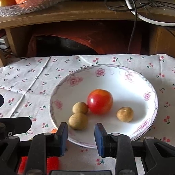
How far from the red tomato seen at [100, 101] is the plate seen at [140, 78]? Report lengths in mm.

98 millimeters

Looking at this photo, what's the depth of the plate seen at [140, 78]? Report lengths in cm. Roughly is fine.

28 centimeters

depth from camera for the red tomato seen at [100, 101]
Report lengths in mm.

247 millimeters

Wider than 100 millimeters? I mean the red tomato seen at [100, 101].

no

